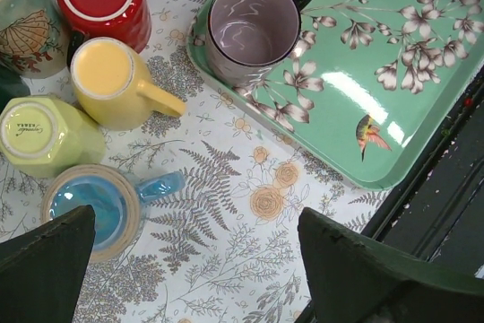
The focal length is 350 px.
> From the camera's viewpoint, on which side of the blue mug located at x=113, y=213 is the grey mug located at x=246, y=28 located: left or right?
Right.
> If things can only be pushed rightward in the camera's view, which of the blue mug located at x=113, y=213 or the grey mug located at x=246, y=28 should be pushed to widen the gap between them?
The grey mug.
